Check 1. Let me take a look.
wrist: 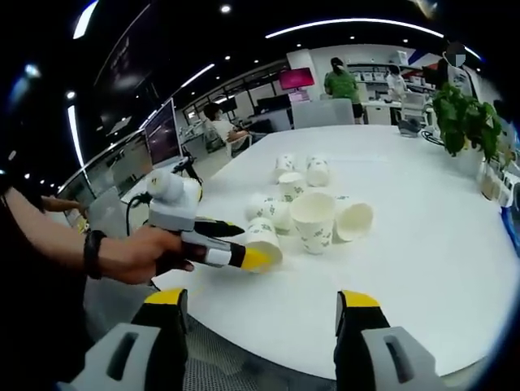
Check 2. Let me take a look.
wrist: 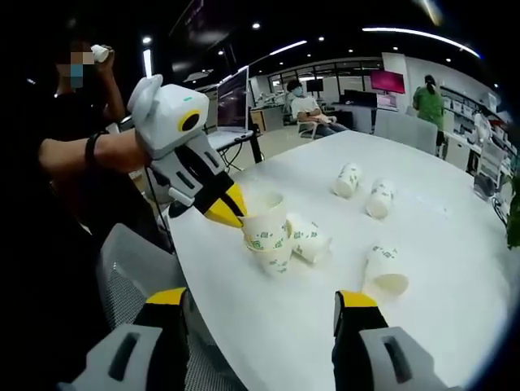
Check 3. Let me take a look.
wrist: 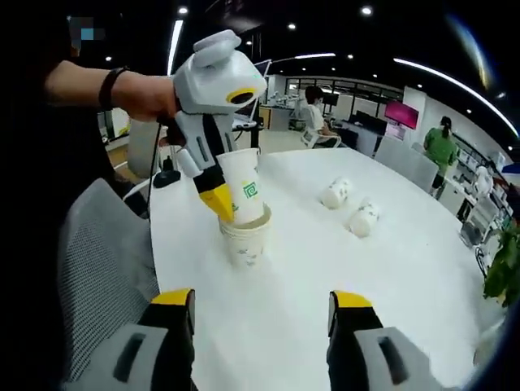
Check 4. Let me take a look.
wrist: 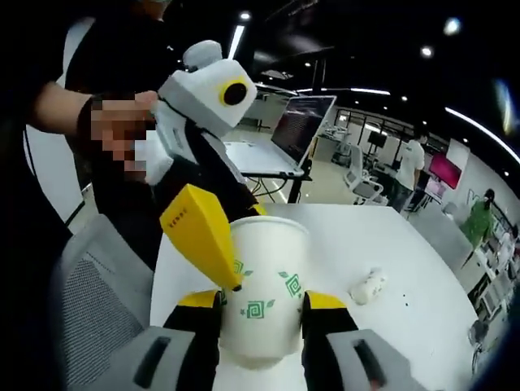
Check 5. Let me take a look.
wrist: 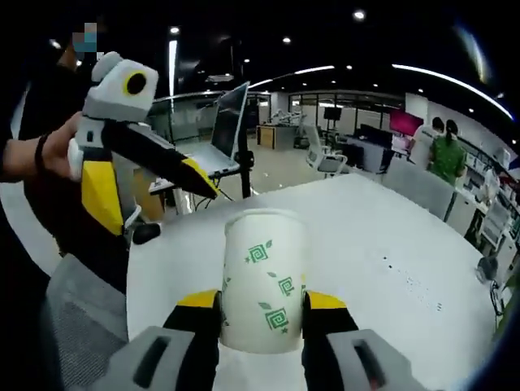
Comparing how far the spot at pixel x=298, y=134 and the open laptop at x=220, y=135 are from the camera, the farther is the spot at pixel x=298, y=134.
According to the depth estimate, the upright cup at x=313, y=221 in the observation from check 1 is 0.23 meters from the camera.
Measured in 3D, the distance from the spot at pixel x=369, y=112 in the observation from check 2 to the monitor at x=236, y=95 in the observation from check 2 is 3.88 meters.
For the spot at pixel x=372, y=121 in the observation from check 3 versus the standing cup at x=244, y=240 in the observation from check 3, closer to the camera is the standing cup at x=244, y=240 in the observation from check 3.
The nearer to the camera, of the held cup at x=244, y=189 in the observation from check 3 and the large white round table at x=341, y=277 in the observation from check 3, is the held cup.
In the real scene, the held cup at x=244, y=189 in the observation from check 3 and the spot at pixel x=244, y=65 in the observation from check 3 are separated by 0.13 meters, point to point.
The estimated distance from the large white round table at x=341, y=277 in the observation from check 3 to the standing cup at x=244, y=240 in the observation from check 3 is 0.19 meters.
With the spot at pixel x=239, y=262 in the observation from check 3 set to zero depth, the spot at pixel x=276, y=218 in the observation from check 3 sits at 0.12 meters.
